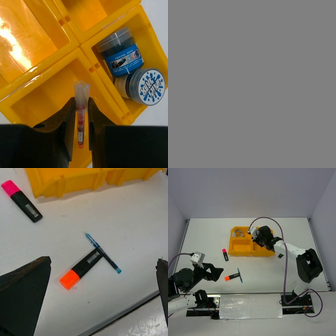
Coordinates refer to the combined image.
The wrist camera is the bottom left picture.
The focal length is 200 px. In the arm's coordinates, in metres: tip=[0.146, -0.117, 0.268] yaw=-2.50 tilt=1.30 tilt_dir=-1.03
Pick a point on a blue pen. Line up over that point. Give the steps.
Blue pen: at (108, 260)
Going straight down, the gripper lands at: (64, 298)
Gap right in the image ≈ 0.086 m
Gap up in the image ≈ 0.084 m
Image right, in the arm's axes = (cos(yaw), sin(yaw)) = (cos(-2.50), sin(-2.50)) = (-0.801, -0.598)
Image up, in the arm's axes = (-sin(yaw), cos(yaw)) = (0.598, -0.801)
Move = gap right · image right + gap up · image up = 0.086 · (-0.801, -0.598) + 0.084 · (0.598, -0.801) = (-0.019, -0.119) m
Target = tip + move = (0.146, -0.117) + (-0.019, -0.119) = (0.127, -0.236) m
Distance to move = √((-0.019)² + (-0.119)²) = 0.121 m
Already lined up (within 0.02 m)? 0.121 ≥ 0.02, so no
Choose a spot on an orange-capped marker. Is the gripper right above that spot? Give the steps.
Orange-capped marker: at (82, 268)
Going straight down, the gripper lands at: (64, 298)
Gap right in the image ≈ 0.028 m
Gap up in the image ≈ 0.059 m
Image right, in the arm's axes = (cos(yaw), sin(yaw)) = (cos(-2.50), sin(-2.50)) = (-0.801, -0.598)
Image up, in the arm's axes = (-sin(yaw), cos(yaw)) = (0.598, -0.801)
Move = gap right · image right + gap up · image up = 0.028 · (-0.801, -0.598) + 0.059 · (0.598, -0.801) = (0.013, -0.064) m
Target = tip + move = (0.146, -0.117) + (0.013, -0.064) = (0.159, -0.181) m
Distance to move = √(0.013² + (-0.064)²) = 0.065 m
Lined up (within 0.02 m)? 0.065 ≥ 0.02, so no
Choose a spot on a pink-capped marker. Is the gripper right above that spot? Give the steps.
Pink-capped marker: at (21, 201)
Going straight down, the gripper lands at: (64, 298)
Gap right in the image ≈ -0.109 m
Gap up in the image ≈ 0.189 m
Image right, in the arm's axes = (cos(yaw), sin(yaw)) = (cos(-2.50), sin(-2.50)) = (-0.801, -0.598)
Image up, in the arm's axes = (-sin(yaw), cos(yaw)) = (0.598, -0.801)
Move = gap right · image right + gap up · image up = -0.109 · (-0.801, -0.598) + 0.189 · (0.598, -0.801) = (0.200, -0.086) m
Target = tip + move = (0.146, -0.117) + (0.200, -0.086) = (0.346, -0.203) m
Distance to move = √(0.200² + (-0.086)²) = 0.218 m
Lined up (within 0.02 m)? 0.218 ≥ 0.02, so no
